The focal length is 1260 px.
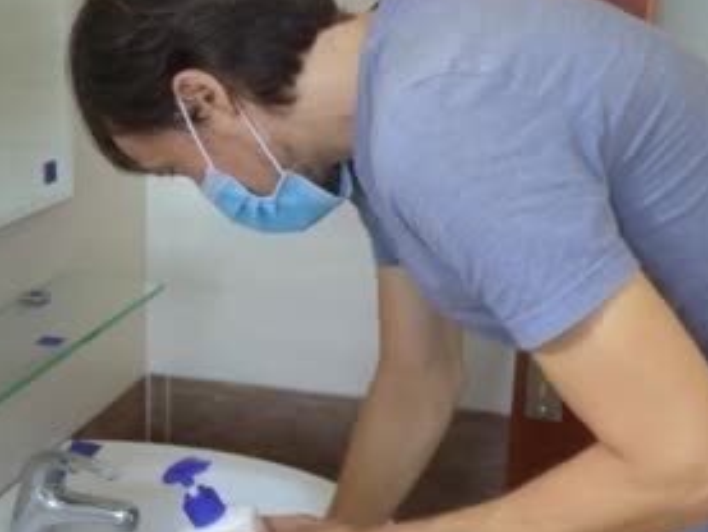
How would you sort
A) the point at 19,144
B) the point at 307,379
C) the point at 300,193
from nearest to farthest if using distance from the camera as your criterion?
the point at 300,193, the point at 19,144, the point at 307,379

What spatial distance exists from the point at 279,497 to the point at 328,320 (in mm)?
290

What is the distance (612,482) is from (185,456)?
0.77m

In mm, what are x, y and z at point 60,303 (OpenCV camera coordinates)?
(-324, 41, 1383)

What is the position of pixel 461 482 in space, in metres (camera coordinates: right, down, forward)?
(0.14, 0.27, 1.59)

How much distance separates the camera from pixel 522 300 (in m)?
0.74

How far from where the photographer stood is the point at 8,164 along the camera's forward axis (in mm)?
1308

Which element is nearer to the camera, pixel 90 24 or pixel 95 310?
pixel 90 24

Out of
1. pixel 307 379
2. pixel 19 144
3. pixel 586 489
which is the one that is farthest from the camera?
pixel 307 379

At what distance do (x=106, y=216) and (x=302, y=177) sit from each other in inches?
25.5

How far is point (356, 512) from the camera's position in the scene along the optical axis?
4.10 feet

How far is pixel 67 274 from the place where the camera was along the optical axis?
146 centimetres

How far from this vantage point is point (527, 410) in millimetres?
1524

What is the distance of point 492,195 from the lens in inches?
28.7

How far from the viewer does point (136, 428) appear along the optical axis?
1660 mm

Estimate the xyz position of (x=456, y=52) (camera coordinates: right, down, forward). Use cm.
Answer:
(6, -13, 76)

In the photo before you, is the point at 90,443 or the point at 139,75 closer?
the point at 139,75

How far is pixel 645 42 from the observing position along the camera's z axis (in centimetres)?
85

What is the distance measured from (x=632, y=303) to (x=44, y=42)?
2.78 ft

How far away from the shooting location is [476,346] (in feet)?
5.14

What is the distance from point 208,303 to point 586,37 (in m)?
0.92

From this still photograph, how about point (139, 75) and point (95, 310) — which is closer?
point (139, 75)

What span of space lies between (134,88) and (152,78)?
0.02 metres
